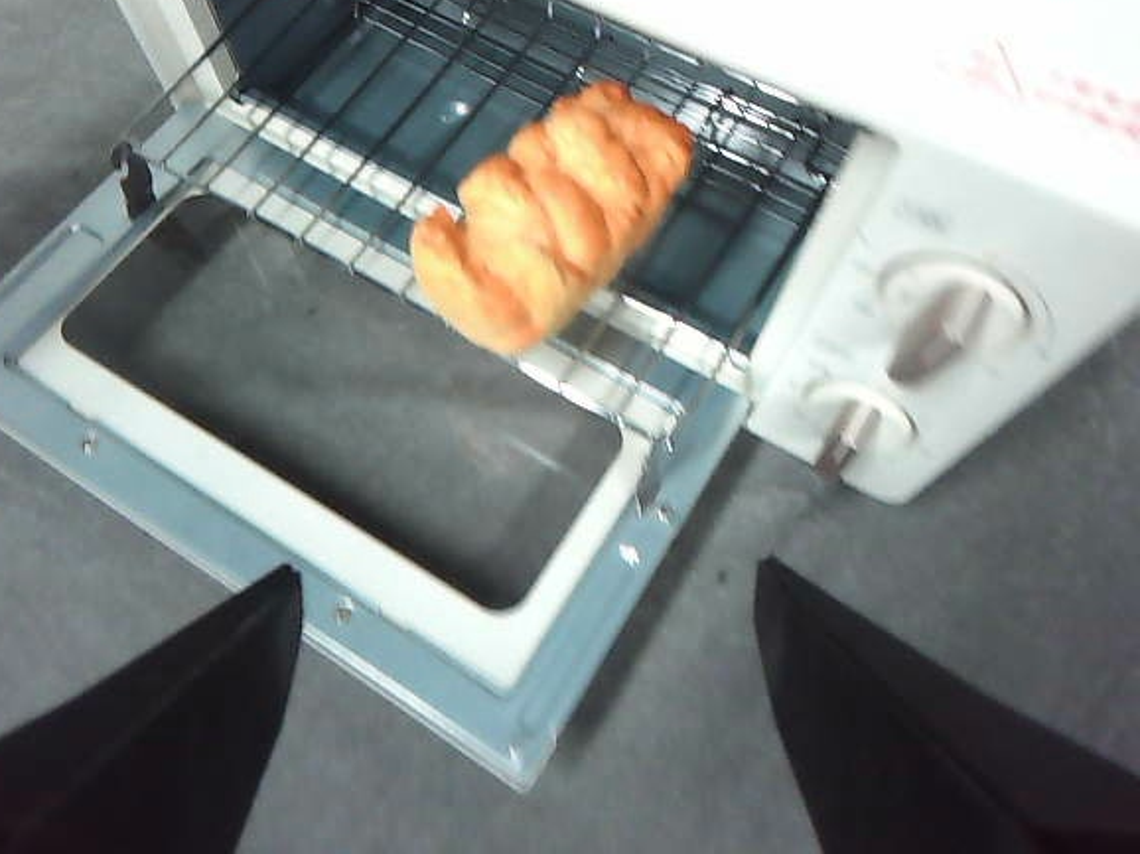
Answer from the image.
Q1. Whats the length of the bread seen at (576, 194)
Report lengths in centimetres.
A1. It's about 10.4 centimeters long.

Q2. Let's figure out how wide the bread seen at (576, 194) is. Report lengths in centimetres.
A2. Roughly 5.6 centimeters.

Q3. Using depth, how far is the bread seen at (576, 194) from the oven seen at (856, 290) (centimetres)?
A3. 9.4 centimeters or so.

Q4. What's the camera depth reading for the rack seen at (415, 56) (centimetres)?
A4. 44.7 centimeters from the camera.

